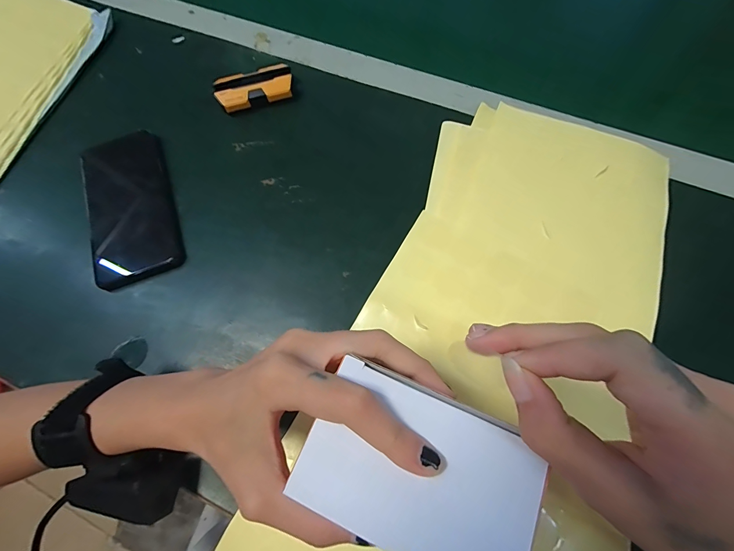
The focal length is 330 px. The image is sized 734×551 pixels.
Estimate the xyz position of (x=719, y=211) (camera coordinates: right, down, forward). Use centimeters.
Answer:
(31.1, -5.6, 29.5)

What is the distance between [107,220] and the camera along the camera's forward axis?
1.012 feet

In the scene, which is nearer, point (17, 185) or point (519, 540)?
point (519, 540)

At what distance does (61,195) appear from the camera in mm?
323

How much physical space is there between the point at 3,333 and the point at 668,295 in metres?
0.548

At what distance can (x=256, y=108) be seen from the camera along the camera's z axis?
13.79 inches

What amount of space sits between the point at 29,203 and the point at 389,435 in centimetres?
41.4

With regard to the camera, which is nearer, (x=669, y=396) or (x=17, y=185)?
(x=669, y=396)

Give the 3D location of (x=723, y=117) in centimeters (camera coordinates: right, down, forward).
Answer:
(68.9, -30.6, 64.7)

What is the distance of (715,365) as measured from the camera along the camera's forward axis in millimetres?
240

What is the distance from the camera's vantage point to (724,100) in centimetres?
63.1

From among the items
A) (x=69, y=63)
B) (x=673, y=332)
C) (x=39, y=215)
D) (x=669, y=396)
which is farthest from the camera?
(x=69, y=63)

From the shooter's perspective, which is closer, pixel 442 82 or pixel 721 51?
pixel 442 82

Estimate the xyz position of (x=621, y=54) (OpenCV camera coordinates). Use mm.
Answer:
(519, -449, 682)

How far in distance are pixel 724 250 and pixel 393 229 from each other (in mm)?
281

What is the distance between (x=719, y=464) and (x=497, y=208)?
230 millimetres

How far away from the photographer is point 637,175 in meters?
0.300

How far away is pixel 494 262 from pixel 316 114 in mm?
239

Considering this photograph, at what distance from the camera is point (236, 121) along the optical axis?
35.0cm

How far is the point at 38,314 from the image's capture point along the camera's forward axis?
0.955ft

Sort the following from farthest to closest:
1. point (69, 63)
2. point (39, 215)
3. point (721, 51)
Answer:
1. point (721, 51)
2. point (69, 63)
3. point (39, 215)

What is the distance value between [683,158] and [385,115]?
0.285 m

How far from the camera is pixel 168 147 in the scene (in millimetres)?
341
